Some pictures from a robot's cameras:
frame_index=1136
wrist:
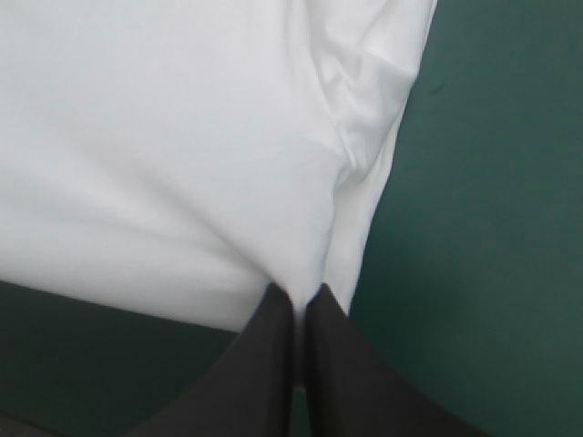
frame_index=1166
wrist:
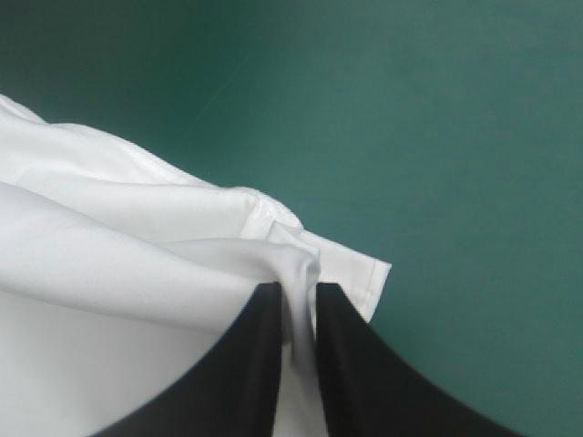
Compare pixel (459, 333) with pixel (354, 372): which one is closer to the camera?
Pixel (354, 372).
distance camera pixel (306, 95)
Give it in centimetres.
24.6 centimeters.
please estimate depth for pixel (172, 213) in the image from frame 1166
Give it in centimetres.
20.4 centimeters.
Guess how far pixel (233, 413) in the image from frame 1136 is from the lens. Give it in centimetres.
6.4 centimeters.
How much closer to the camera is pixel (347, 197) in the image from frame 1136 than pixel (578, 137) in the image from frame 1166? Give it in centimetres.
4.5 centimeters.
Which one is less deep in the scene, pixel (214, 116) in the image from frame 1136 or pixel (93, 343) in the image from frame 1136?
Pixel (214, 116) in the image from frame 1136.
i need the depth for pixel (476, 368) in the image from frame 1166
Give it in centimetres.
21.5 centimeters.
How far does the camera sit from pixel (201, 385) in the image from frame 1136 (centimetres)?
7.3 centimeters.
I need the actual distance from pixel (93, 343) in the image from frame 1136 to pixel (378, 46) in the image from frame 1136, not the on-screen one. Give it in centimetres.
19.9 centimeters.
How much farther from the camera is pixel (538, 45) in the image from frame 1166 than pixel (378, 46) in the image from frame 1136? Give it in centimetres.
4.1 centimeters.
